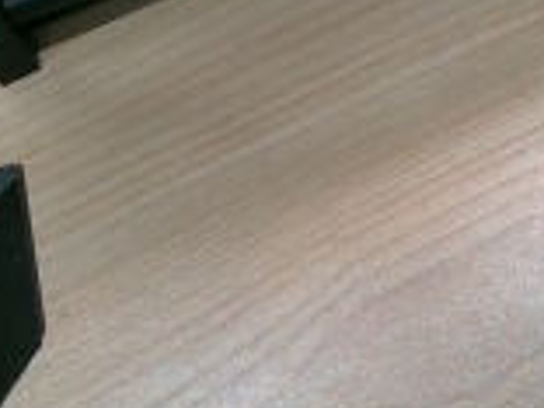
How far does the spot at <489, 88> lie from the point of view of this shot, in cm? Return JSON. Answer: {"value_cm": 17.7}
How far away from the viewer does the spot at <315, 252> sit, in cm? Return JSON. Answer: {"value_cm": 16.6}
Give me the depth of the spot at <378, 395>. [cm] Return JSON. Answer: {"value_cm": 14.6}
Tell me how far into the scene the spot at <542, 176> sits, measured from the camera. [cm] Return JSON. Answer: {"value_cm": 16.1}
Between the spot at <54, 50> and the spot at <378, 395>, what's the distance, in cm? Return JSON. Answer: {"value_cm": 13.9}
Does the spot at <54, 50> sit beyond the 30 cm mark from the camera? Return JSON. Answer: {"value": false}
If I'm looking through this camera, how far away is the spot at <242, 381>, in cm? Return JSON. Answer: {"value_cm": 15.5}
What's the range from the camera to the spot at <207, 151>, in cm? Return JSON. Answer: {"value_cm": 18.9}
